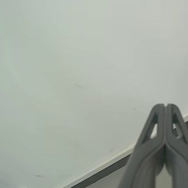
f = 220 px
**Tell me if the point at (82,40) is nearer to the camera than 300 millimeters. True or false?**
false

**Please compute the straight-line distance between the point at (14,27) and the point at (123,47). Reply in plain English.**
283 millimeters or so.

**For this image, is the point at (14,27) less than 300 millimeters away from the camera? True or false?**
false

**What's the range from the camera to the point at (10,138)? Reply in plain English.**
It's roughly 904 millimeters from the lens.

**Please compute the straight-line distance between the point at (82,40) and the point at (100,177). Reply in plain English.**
Somewhere around 618 millimeters.

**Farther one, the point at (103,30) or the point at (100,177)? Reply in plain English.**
It's the point at (100,177).

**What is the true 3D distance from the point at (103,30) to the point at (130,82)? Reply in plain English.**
Around 177 millimeters.

